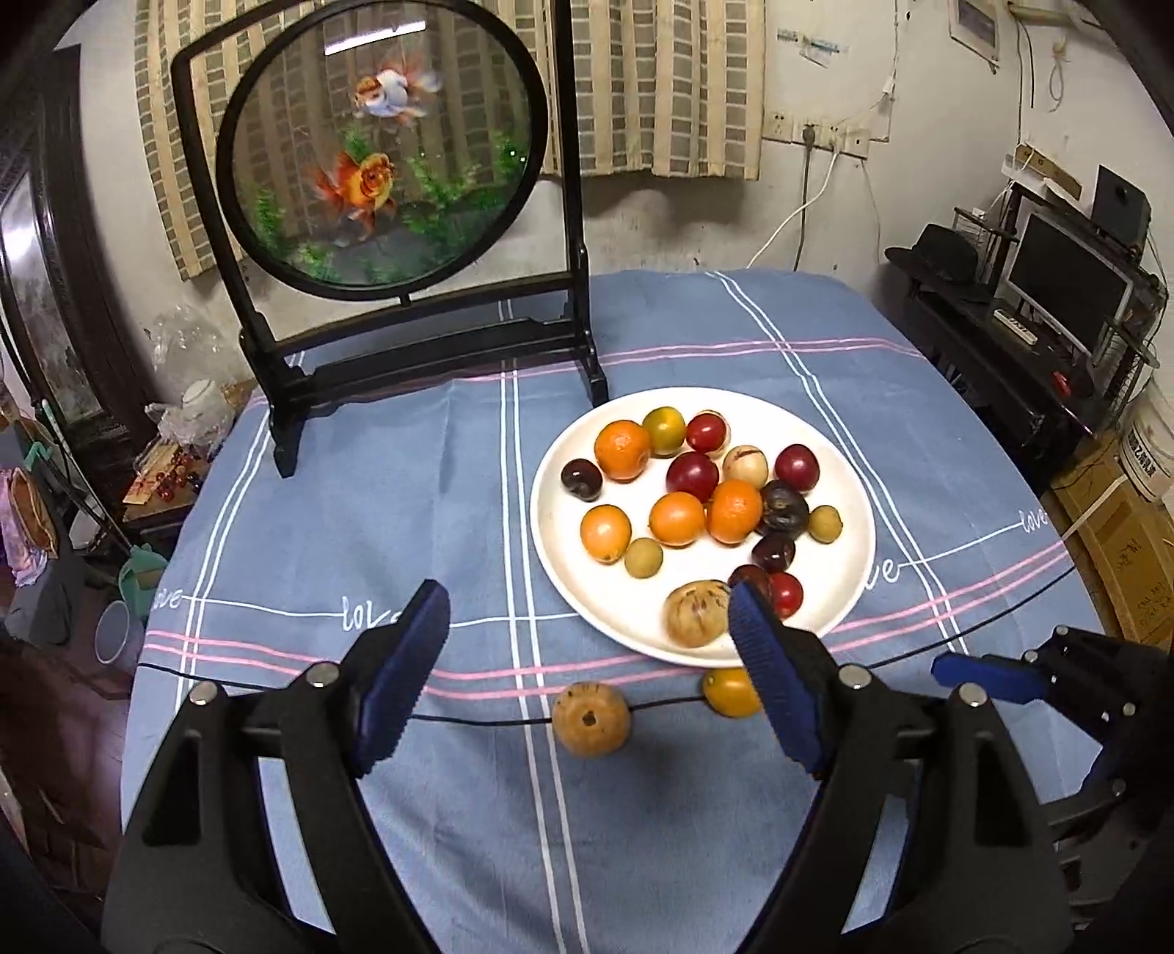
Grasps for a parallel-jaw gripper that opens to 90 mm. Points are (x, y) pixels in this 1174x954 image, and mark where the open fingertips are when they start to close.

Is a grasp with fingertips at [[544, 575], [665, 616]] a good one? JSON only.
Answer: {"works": false, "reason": "misses"}

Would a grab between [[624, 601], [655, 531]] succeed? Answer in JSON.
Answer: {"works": true}

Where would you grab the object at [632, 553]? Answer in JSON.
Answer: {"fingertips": [[604, 583], [638, 519]]}

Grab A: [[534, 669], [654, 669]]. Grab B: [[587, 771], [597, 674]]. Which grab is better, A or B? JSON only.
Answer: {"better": "B", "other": "slips"}

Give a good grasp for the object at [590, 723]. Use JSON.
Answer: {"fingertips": [[540, 738], [643, 702]]}

